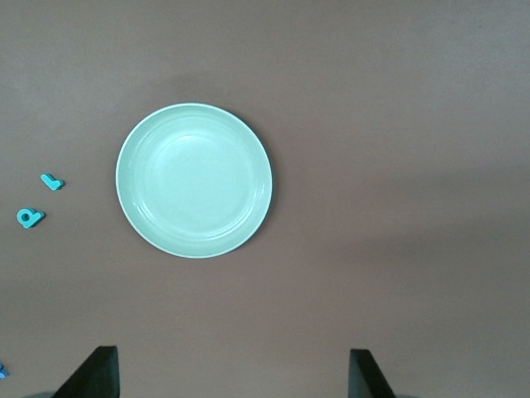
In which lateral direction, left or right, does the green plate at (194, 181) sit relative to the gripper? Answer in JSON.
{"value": "left"}
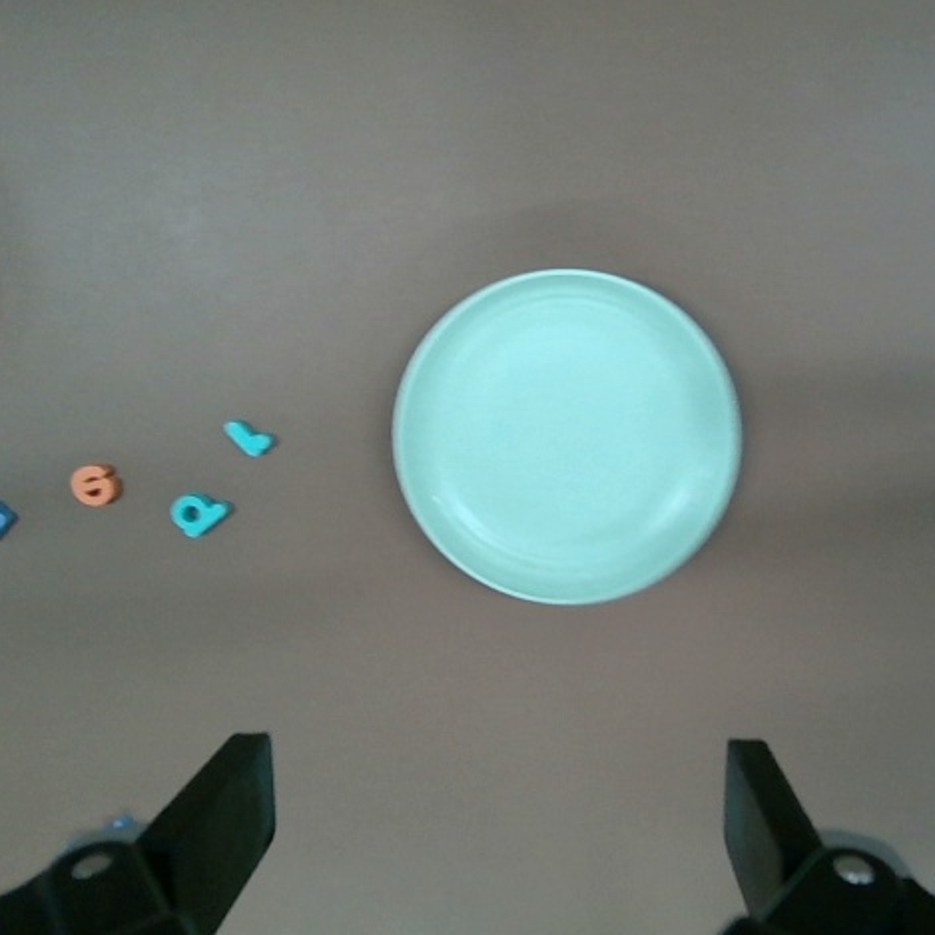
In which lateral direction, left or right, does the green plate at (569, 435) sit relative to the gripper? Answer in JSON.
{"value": "right"}
